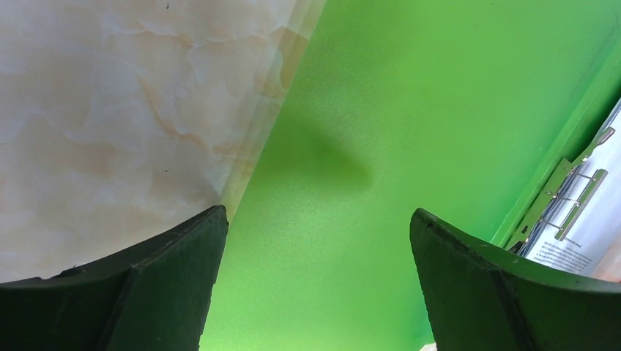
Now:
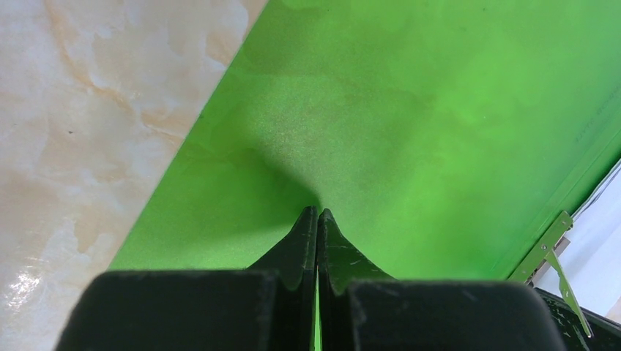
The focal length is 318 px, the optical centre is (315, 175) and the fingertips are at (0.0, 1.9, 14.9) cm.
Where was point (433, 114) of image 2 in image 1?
[437, 100]
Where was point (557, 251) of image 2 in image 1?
[568, 191]
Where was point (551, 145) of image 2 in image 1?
[545, 104]
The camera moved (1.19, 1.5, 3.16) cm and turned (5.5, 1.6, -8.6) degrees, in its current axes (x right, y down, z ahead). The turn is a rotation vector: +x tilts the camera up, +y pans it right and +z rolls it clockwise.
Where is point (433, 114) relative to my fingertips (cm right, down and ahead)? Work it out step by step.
Match in image 1: (437, 100)
Lens distortion: small
Without the rotation = (437, 100) rotated by (-5.5, -1.6, 8.6) degrees = (433, 150)
Shift in y = 150 - 114 = 36 px
Pixels from centre = 150 - 175 = -25 px
Depth = (focal length * move down - pixels from centre * move ahead) / shift = (318 * 1.5 - (-25) * 3.16) / 36 = (477 - (-79)) / 36 = 556 / 36 = 15.4 cm
Right of the camera = (x - centre x) * depth / focal length = (433 - 315) * 15.4 / 318 = 5.7 cm
Down from the camera = (y - centre y) * depth / focal length = (114 - 175) * 15.4 / 318 = -3.0 cm
From the fingertips = (right, down, depth) - fingertips = (5.7, -3.0, 15.4) - (0.0, 1.9, 14.9) = (5.7, -4.9, 0.5) cm
Between the fingers? no
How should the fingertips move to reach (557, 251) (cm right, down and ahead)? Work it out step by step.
Match in image 1: (568, 191)
Lens distortion: small
Without the rotation = (568, 191) rotated by (-5.5, -1.6, 8.6) degrees = (550, 258)
Shift in x = 550 - 557 = -7 px, too small to triangulate
Depth by eye ~ 25.0 cm
Right of the camera ~ 19.3 cm
Down from the camera ~ 6.1 cm
From the fingertips = (right, down, depth) - fingertips = (19.3, 6.1, 25.0) - (0.0, 1.9, 14.9) = (19.3, 4.2, 10.1) cm
Between the fingers? no
